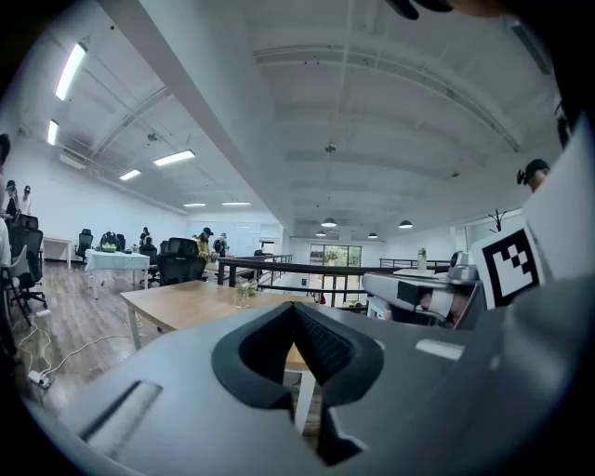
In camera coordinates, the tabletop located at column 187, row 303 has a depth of 0.72 meters.
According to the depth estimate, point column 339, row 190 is 5.27 meters from the camera.
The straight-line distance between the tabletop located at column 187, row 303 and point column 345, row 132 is 3.85 meters.
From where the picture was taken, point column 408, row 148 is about 2.68 meters away.
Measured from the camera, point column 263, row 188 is 2.41 meters away.
